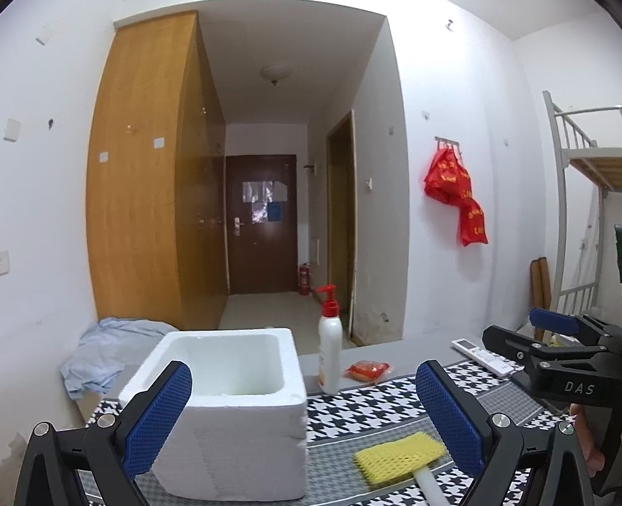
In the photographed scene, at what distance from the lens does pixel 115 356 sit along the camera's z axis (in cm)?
93.6

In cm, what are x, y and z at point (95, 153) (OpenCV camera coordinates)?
(-122.3, -62.0, 112.9)

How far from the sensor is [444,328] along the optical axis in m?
1.593

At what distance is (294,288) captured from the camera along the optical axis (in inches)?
160.38

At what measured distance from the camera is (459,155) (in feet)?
4.867

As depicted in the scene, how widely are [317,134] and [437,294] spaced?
2656 mm

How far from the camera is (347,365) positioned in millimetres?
552

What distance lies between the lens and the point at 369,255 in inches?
79.47

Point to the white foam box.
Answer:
(230, 422)

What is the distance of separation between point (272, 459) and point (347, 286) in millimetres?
2847

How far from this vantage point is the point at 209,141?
2339 millimetres

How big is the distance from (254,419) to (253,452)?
1.82 inches

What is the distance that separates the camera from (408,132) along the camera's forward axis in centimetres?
139.9

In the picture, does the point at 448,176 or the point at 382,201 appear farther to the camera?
the point at 382,201

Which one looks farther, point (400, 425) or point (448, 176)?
point (448, 176)

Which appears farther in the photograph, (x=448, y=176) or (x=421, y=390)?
(x=448, y=176)

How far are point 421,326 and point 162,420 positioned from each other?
5.583 ft

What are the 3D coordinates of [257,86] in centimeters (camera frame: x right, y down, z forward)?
(-56.2, -183.9, 253.9)
